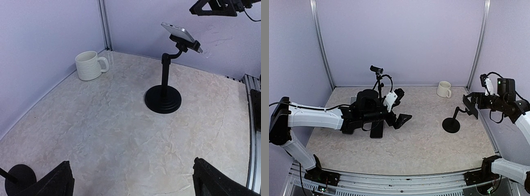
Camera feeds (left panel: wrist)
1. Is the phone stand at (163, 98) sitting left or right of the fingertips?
right
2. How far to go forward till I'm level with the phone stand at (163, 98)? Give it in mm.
313 mm
